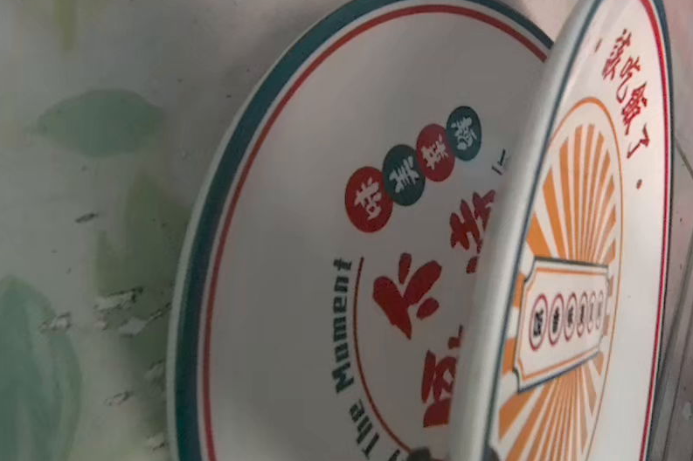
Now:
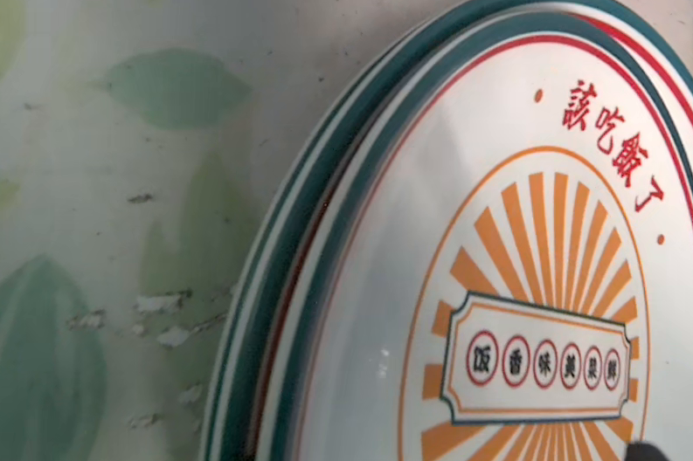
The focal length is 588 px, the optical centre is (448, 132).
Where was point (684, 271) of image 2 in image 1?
hidden
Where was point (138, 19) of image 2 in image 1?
[60, 70]
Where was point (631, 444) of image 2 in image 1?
on the gripper
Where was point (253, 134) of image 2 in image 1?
[175, 150]
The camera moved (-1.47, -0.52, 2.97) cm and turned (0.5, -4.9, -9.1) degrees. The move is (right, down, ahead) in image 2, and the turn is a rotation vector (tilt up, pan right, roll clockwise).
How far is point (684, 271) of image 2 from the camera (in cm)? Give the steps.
Match in image 1: hidden, so can't triangulate
Estimated depth ~ 20.6 cm
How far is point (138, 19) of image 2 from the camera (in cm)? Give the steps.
Match in image 1: (60, 70)
Lens distortion: small
With the camera's turn undone = (60, 70) rotated by (-0.5, 4.9, 9.1) degrees = (142, 24)
Parallax in y = 24 - 19 = 5 px, too small to triangulate
Estimated depth ~ 11.5 cm
